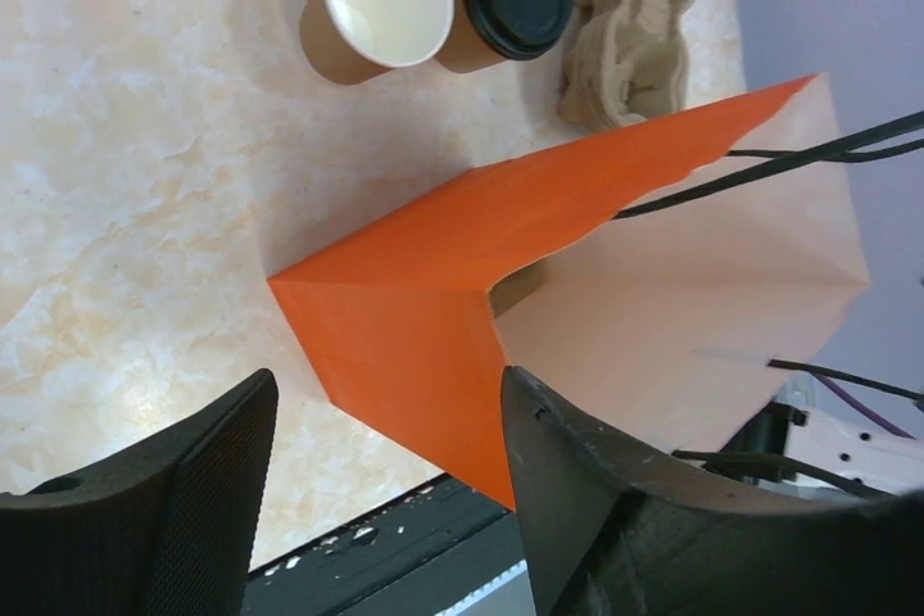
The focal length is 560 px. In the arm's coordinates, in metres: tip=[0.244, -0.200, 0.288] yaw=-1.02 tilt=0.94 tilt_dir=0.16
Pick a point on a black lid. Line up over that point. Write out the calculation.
Black lid: pixel (517, 25)
Where the gripper would land: (209, 327)
Gap right in the image ~ 0.183 m
Gap up in the image ~ 0.206 m
Image right, in the arm's axes = (cos(yaw), sin(yaw)) = (cos(-1.02), sin(-1.02)) = (0.523, -0.852)
Image up, in the arm's axes = (-sin(yaw), cos(yaw)) = (0.852, 0.523)
Move = gap right * image right + gap up * image up = 0.183 * (0.523, -0.852) + 0.206 * (0.852, 0.523) = (0.271, -0.048) m
Goal = tip + move = (0.244, -0.200) + (0.271, -0.048) = (0.515, -0.248) m
Length of the move = sqrt(0.271**2 + (-0.048)**2) = 0.275 m
Already lined up (within 0.02 m)? 0.275 >= 0.02, so no
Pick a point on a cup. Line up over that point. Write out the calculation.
Cup: pixel (366, 37)
Where the gripper would land: (209, 327)
Gap right in the image ~ 0.075 m
Gap up in the image ~ 0.178 m
Image right, in the arm's axes = (cos(yaw), sin(yaw)) = (cos(-1.02), sin(-1.02)) = (0.523, -0.852)
Image up, in the arm's axes = (-sin(yaw), cos(yaw)) = (0.852, 0.523)
Move = gap right * image right + gap up * image up = 0.075 * (0.523, -0.852) + 0.178 * (0.852, 0.523) = (0.191, 0.029) m
Goal = tip + move = (0.244, -0.200) + (0.191, 0.029) = (0.435, -0.171) m
Length of the move = sqrt(0.191**2 + 0.029**2) = 0.193 m
Already lined up (within 0.02 m)? 0.193 >= 0.02, so no
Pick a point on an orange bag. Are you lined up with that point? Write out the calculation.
Orange bag: pixel (412, 358)
Where the gripper would land: (209, 327)
Gap right in the image ~ 0.057 m
Gap up in the image ~ -0.005 m
Image right, in the arm's axes = (cos(yaw), sin(yaw)) = (cos(-1.02), sin(-1.02)) = (0.523, -0.852)
Image up, in the arm's axes = (-sin(yaw), cos(yaw)) = (0.852, 0.523)
Move = gap right * image right + gap up * image up = 0.057 * (0.523, -0.852) + (-0.005) * (0.852, 0.523) = (0.026, -0.051) m
Goal = tip + move = (0.244, -0.200) + (0.026, -0.051) = (0.270, -0.251) m
Length of the move = sqrt(0.026**2 + (-0.051)**2) = 0.057 m
Lined up (within 0.02 m)? 0.057 >= 0.02, so no
